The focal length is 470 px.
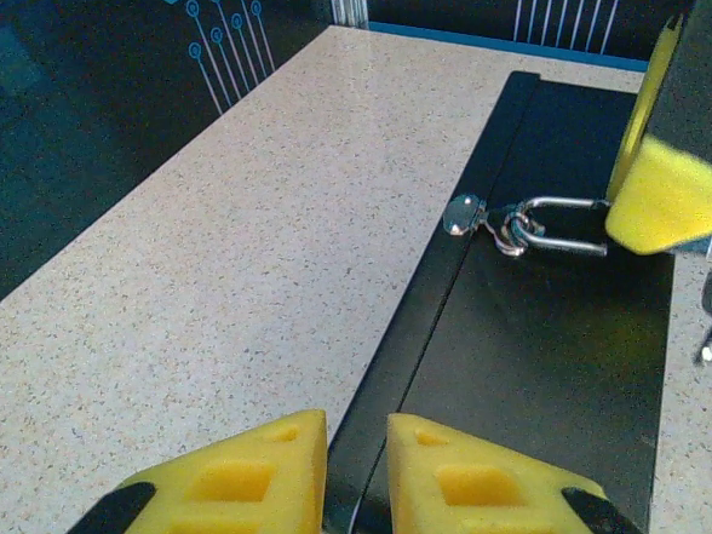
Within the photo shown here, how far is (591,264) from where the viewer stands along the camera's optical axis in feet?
0.56

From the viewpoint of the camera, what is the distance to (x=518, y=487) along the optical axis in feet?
0.21

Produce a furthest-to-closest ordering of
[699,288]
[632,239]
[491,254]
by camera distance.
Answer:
[699,288] > [491,254] > [632,239]

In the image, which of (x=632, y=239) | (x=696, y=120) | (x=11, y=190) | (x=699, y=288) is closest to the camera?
(x=696, y=120)

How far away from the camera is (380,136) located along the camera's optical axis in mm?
524

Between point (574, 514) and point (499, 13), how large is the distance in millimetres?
688

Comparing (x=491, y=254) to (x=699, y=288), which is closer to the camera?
(x=491, y=254)

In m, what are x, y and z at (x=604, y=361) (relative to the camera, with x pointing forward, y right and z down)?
(0.152, 0.080, 0.030)

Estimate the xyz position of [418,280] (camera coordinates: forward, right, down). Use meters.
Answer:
(0.177, 0.023, 0.005)

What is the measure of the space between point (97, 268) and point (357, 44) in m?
0.46

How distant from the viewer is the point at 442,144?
501 mm

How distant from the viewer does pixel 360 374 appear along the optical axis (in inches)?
13.68

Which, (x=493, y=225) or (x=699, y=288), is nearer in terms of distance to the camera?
(x=493, y=225)

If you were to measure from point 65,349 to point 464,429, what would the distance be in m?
0.38

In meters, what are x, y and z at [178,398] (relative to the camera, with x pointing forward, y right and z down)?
(0.354, -0.134, 0.100)

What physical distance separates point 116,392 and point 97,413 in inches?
0.76

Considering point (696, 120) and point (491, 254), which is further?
point (491, 254)

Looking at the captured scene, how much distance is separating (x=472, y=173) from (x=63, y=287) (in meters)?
0.41

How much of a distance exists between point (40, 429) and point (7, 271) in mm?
173

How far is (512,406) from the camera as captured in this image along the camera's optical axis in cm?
14.8

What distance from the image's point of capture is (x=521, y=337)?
0.16 meters

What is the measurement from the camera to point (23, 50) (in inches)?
15.41

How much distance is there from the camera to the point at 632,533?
0.05 m
